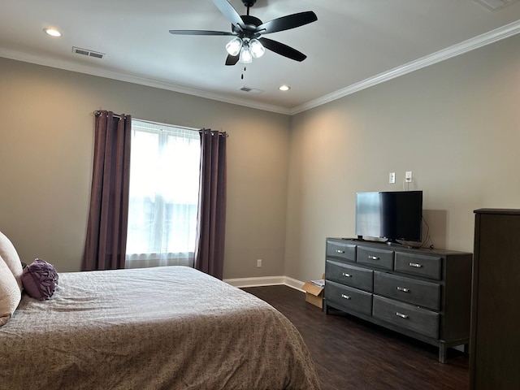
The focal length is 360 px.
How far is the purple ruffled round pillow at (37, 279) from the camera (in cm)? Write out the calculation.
Opposite edges: (39, 259), (39, 300)
True size ≈ 25.5 cm
Size in pixels = 300 − 259 = 41 px
Distance = focal length × true size / size in pixels = 360 × 25.5 / 41 = 223.9 cm
